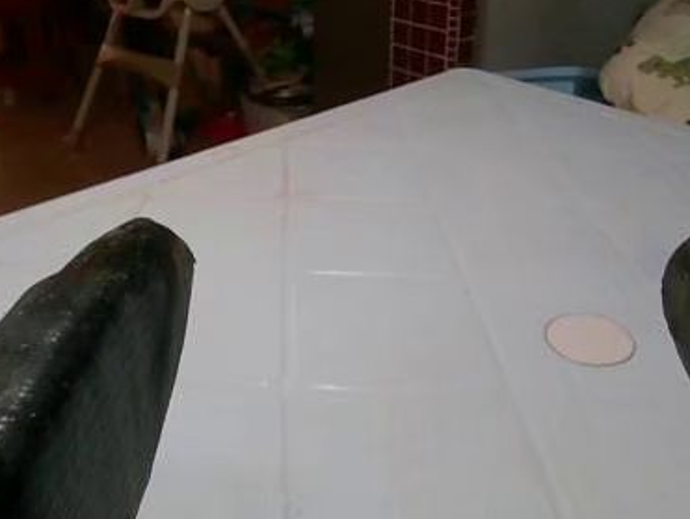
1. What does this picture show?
Two dark gripper fingers reach over a white surface with a pale pink disc on it, with a dim room in the background.
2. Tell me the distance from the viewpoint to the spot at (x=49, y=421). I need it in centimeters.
6.3 cm
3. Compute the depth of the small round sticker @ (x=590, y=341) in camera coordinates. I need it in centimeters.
41.9 cm
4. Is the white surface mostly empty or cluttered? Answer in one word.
Empty
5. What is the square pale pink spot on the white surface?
It's oval-looking, not square.
